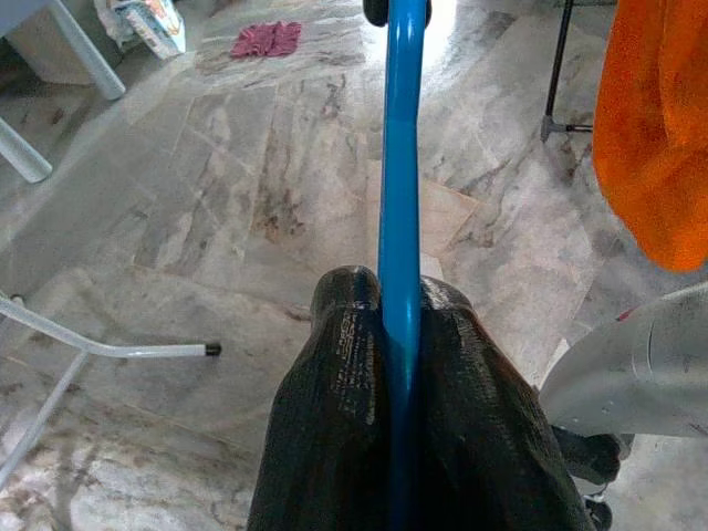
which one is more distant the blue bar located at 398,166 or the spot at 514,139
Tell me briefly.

That would be the spot at 514,139.

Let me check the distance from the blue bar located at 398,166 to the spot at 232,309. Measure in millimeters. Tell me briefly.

Just about 954 mm.

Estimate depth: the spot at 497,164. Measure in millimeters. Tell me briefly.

The camera is 1143 mm from the spot at 497,164.

